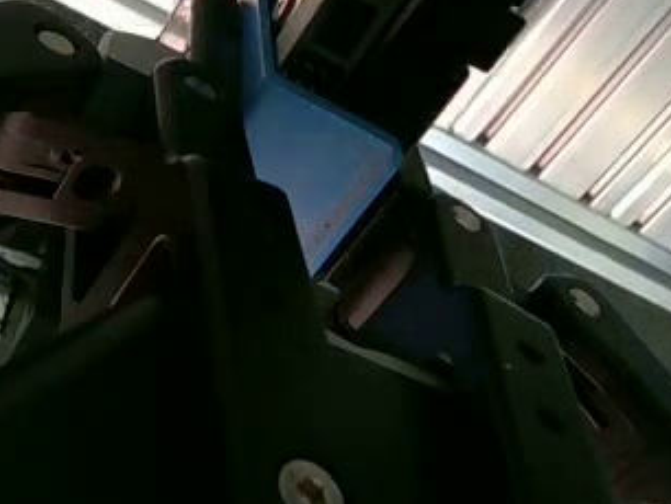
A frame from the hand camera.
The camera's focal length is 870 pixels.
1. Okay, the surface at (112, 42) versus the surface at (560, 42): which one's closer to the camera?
The surface at (112, 42).
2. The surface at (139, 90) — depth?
Around 11.1 centimeters.
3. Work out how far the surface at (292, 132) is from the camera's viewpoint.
Around 12.7 centimeters.
